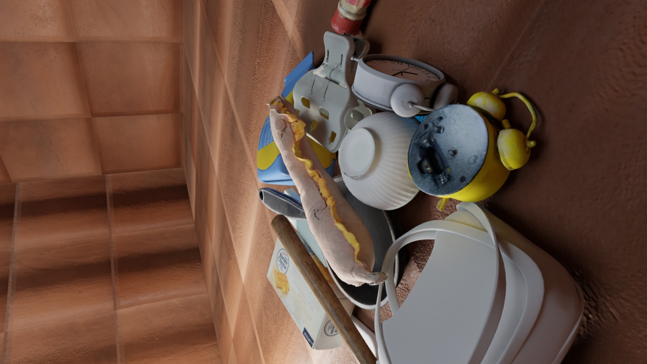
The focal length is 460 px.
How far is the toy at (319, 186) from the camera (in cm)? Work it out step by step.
Edge pixels: (273, 98), (370, 284)
Physical size ~ 25.9 cm
Size in the image = sqrt((370 - 273)**2 + (284 - 98)**2) = 210 px
Distance from the camera = focal length * physical size / size in the image = 460 * 25.9 / 210 = 56.7 cm
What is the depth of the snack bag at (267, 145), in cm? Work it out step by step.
Edge pixels: (306, 56), (331, 175)
Physical size ~ 21.1 cm
Size in the image = sqrt((331 - 306)**2 + (175 - 56)**2) = 122 px
Distance from the camera = focal length * physical size / size in the image = 460 * 21.1 / 122 = 79.6 cm
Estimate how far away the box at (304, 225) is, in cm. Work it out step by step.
Edge pixels: (292, 187), (325, 267)
Physical size ~ 15.7 cm
Size in the image = sqrt((325 - 292)**2 + (267 - 187)**2) = 87 px
Distance from the camera = focal length * physical size / size in the image = 460 * 15.7 / 87 = 83.0 cm
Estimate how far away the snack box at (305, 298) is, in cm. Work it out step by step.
Edge pixels: (273, 248), (335, 348)
Physical size ~ 20.7 cm
Size in the image = sqrt((335 - 273)**2 + (348 - 248)**2) = 118 px
Distance from the camera = focal length * physical size / size in the image = 460 * 20.7 / 118 = 80.7 cm
